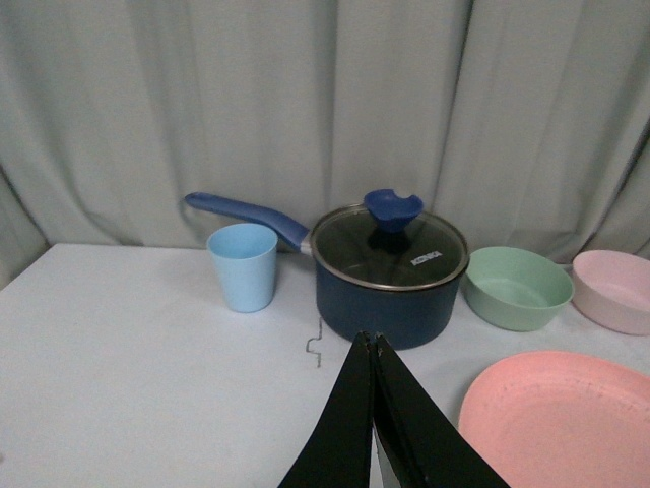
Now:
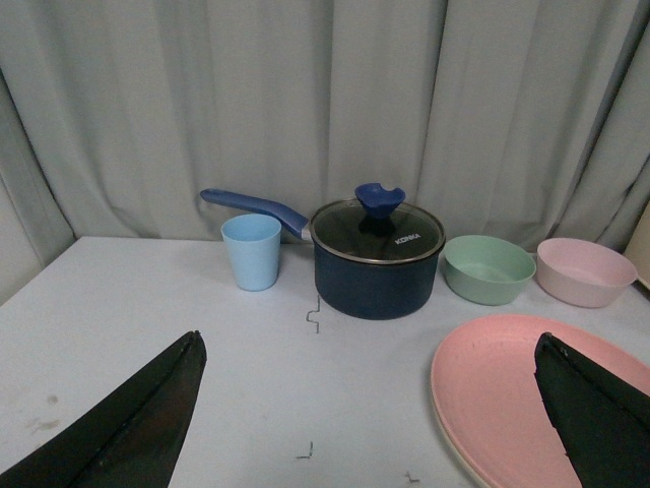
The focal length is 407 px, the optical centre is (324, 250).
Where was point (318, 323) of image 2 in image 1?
[319, 355]
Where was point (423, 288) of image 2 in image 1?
[441, 314]
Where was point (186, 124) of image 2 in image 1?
[166, 119]
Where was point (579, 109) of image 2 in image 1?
[633, 102]
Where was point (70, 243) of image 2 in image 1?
[41, 252]
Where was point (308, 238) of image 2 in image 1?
[308, 252]
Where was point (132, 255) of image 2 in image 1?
[110, 267]
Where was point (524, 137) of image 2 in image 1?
[563, 135]
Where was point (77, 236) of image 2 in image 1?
[50, 243]
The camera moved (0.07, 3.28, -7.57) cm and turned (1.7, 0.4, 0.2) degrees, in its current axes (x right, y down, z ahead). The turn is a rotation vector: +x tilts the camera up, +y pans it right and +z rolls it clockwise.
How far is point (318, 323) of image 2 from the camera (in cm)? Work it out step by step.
Same point in image 1: (319, 355)
Lens distortion: small
With the camera's turn undone = (319, 355) rotated by (-1.7, -0.4, -0.2) degrees = (316, 368)
Shift in y = 368 - 323 = 45 px
Pixels from centre = 368 - 250 = 118 px
Depth = (focal length · move down - pixels from centre · move ahead) / shift = (407 · 3.28 - 118 · (-7.57)) / 45 = (1334.96 - (-893.26)) / 45 = 2228.22 / 45 = 49.5 cm
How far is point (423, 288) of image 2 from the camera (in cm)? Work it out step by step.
Same point in image 1: (441, 314)
Lens distortion: small
With the camera's turn undone = (441, 314) rotated by (-1.7, -0.4, -0.2) degrees = (439, 326)
Shift in y = 326 - 288 = 38 px
Pixels from centre = 326 - 250 = 76 px
Depth = (focal length · move down - pixels from centre · move ahead) / shift = (407 · 3.28 - 76 · (-7.57)) / 38 = (1334.96 - (-575.32)) / 38 = 1910.28 / 38 = 50.3 cm
